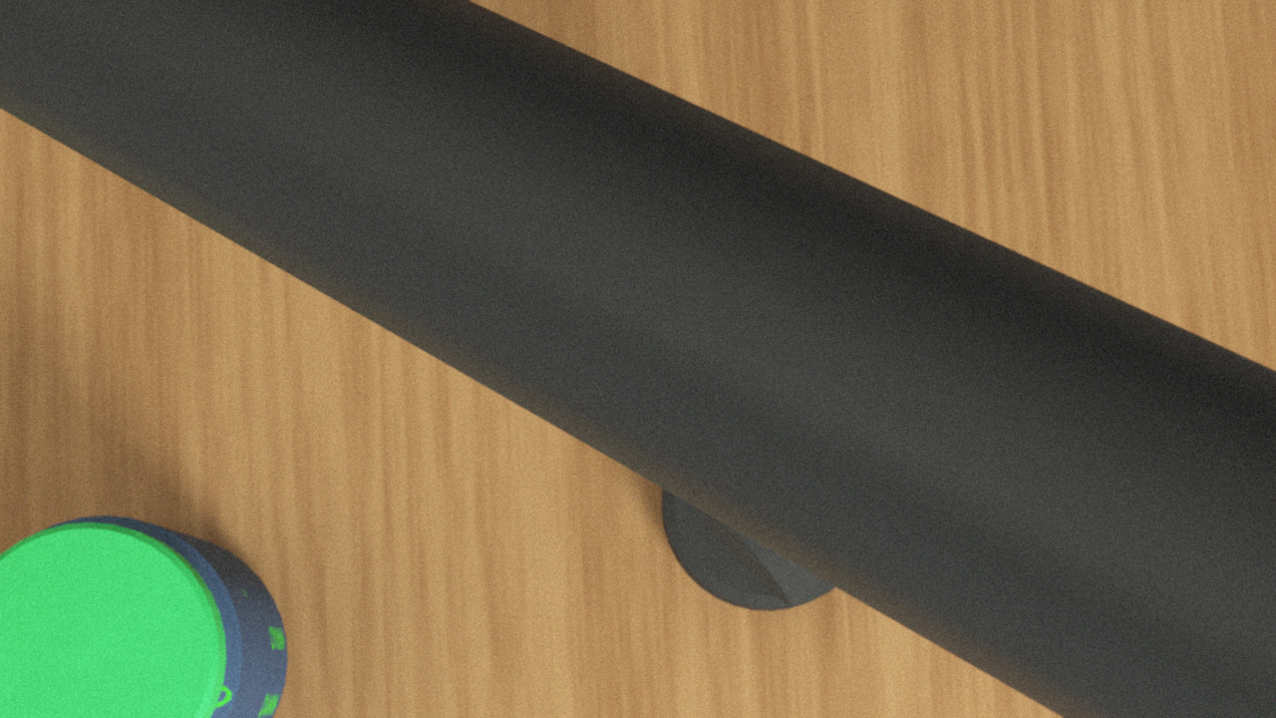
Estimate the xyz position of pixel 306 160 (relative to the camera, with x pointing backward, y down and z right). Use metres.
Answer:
(-0.251, -0.025, -0.041)

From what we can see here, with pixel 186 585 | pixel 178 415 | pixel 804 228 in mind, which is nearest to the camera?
pixel 804 228

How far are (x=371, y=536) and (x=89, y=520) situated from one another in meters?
0.12

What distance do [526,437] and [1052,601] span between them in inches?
20.99

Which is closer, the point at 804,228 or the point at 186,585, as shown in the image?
the point at 804,228

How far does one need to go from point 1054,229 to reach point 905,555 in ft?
1.80

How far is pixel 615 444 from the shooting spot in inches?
9.40

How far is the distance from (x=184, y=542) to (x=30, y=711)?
0.226 feet

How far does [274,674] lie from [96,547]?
9.8 cm

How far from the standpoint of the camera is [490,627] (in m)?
0.72

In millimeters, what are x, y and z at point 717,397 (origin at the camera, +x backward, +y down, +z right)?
(-223, 4, 9)

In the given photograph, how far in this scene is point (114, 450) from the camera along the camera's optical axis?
28.72 inches

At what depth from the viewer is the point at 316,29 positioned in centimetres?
25.5

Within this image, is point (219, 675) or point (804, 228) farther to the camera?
point (219, 675)

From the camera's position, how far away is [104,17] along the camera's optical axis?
0.880 feet

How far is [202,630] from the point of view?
611 mm

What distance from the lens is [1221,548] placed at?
0.641ft

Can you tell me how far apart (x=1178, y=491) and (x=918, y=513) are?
0.089 ft

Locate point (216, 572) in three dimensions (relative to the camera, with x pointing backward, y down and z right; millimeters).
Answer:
(-635, 67, -133)

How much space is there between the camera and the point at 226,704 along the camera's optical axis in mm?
626

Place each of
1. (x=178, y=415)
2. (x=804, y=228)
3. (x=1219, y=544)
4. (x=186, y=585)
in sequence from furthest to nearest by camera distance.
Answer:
(x=178, y=415) → (x=186, y=585) → (x=804, y=228) → (x=1219, y=544)

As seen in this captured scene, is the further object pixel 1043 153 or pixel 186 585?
pixel 1043 153

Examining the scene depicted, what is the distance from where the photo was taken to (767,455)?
0.22 m
